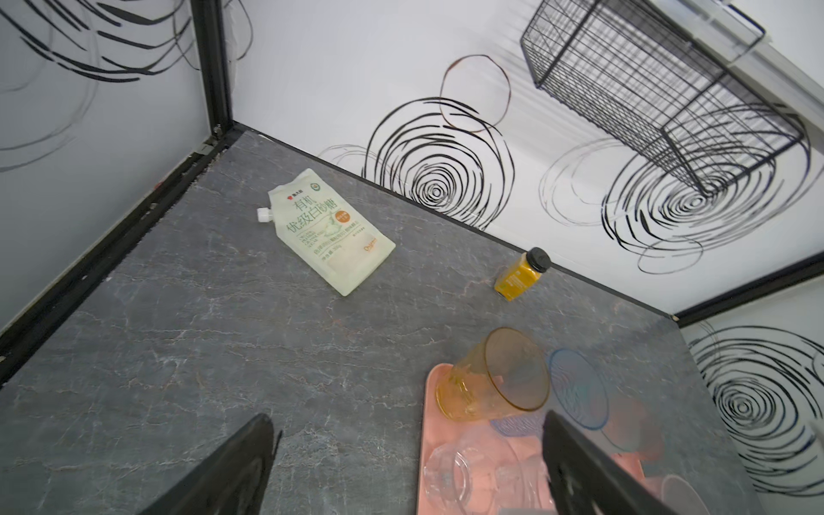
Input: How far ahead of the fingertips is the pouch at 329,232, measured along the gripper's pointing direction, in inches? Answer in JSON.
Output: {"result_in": 14.9}
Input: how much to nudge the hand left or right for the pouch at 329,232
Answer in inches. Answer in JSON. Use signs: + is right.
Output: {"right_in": -4.9}
